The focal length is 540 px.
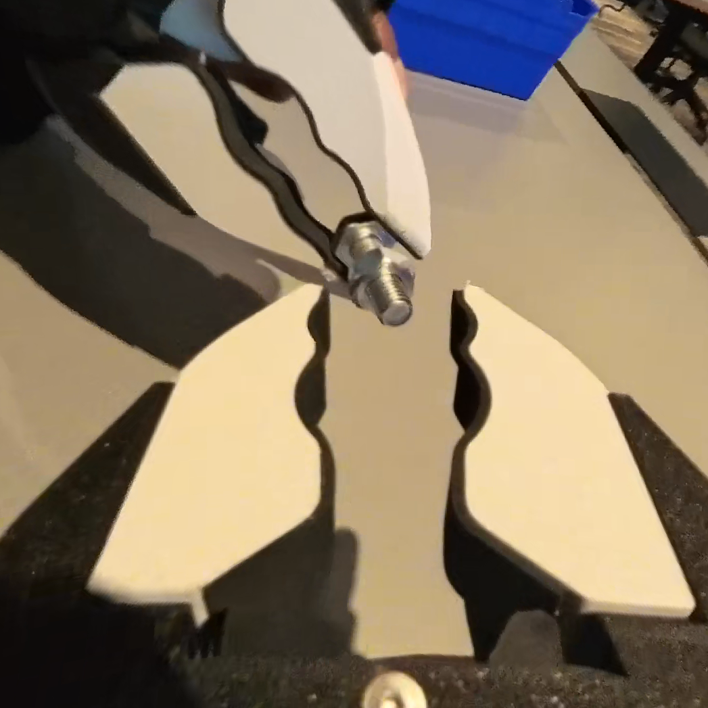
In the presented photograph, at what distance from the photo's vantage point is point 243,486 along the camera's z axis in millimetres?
76

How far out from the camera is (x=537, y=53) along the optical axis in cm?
49.6

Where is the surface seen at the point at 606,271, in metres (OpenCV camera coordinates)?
(0.196, -0.064, 0.400)

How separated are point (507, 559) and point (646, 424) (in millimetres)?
34

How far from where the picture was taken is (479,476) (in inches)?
2.97

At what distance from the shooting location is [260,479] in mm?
77

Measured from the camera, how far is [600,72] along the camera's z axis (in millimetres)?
691

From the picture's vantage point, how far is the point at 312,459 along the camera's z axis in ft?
0.260

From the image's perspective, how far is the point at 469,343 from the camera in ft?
0.334

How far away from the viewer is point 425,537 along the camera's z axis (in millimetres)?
231

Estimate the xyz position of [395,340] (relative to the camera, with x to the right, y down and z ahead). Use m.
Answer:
(0.024, -0.008, 0.291)

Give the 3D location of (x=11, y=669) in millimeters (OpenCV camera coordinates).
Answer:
(-33, 31, 59)

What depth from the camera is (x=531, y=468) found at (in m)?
0.076
